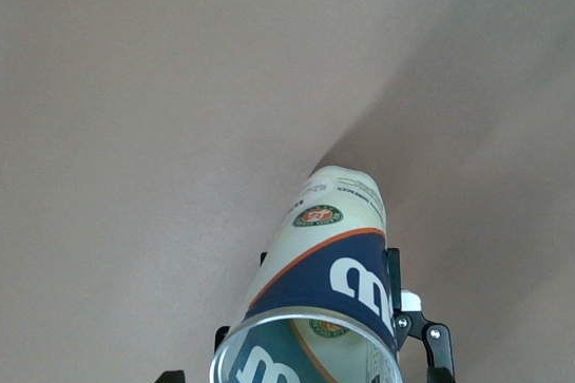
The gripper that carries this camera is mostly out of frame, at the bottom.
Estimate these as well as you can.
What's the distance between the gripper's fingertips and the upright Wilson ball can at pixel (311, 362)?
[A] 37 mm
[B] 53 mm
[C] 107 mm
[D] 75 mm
[B] 53 mm
